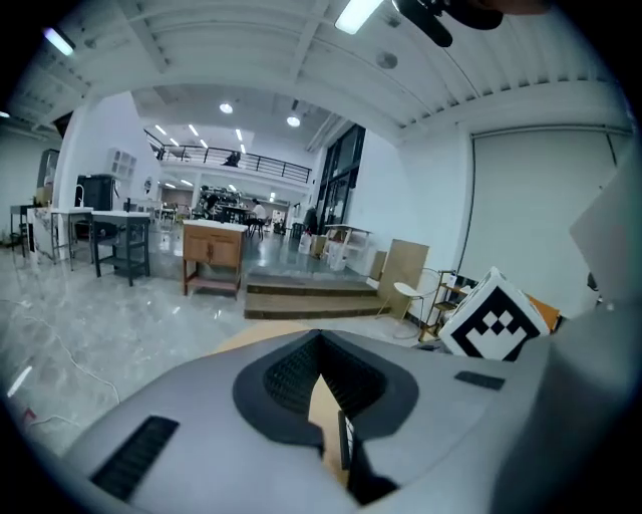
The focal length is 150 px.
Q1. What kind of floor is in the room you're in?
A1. A shiny, pale grey floor

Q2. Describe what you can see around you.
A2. My gripper fills the bottom of a wide fisheye view of a large, bright indoor space with white walls and a high ceiling. Various pieces of furniture stand about the room, and a black-and-white patterned marker board leans at the right. Further back, a railing runs along an upper level, and there are people in the distance.

Q3. Distance of the spot at (387, 280) from the lens?
A3. About 7.2 ft from the camera.

Q4. How far is the table at pixel (246, 338) from where the picture was taken?
A4. Around 1.6 ft.

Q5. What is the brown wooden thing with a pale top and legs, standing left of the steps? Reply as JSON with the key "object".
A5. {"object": "cabinet"}

